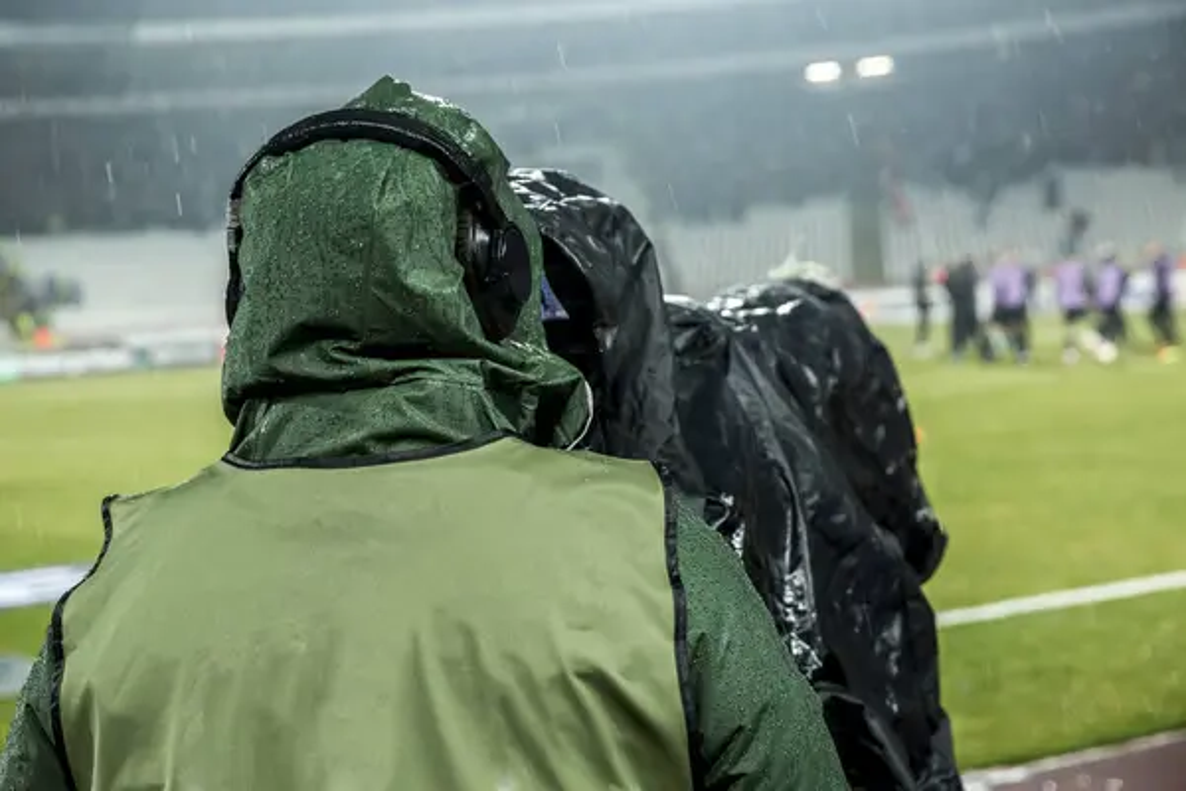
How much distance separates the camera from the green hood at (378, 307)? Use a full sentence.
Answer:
The z-distance from the camera to the green hood at (378, 307) is 1.40 m.
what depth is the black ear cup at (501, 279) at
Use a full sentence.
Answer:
Relative to the camera, the black ear cup at (501, 279) sits at a depth of 1.50 m.
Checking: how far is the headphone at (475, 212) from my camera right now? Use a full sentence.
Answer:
The z-distance from the camera to the headphone at (475, 212) is 1.47 m.
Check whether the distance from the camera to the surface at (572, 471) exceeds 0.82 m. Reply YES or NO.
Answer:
YES
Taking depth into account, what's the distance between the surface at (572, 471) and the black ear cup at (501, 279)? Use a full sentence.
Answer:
Measured point to point, the surface at (572, 471) and the black ear cup at (501, 279) are 0.20 m apart.
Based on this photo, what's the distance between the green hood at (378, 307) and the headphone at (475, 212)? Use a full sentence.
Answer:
From the green hood at (378, 307) to the headphone at (475, 212) it is 0.12 m.
